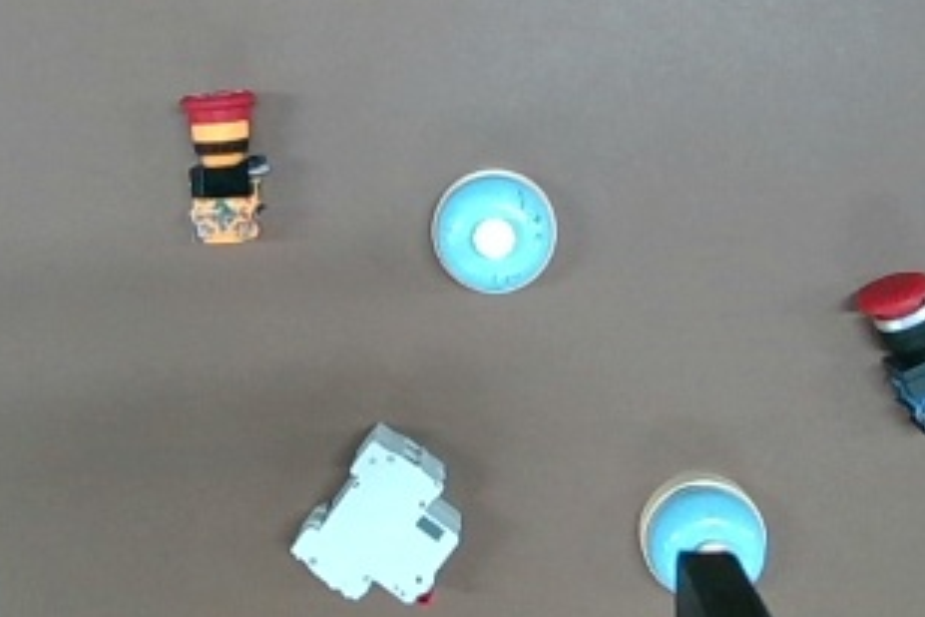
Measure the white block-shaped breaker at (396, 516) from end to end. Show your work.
Actual size ~ 8.3 cm
Endpoints: (341, 591), (439, 458)
Size in pixels = sqrt((439 - 341)**2 + (591 - 458)**2) = 165 px
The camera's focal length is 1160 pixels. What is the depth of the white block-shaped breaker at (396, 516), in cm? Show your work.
Depth = focal length * actual size / size in pixels = 1160 * 8.3 / 165 = 58.4 cm
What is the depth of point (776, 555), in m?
0.609
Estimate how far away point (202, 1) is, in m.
0.615
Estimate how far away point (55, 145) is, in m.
0.625
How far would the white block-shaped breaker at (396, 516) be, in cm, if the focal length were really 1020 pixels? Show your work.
Depth = focal length * actual size / size in pixels = 1020 * 8.3 / 165 = 51.3 cm
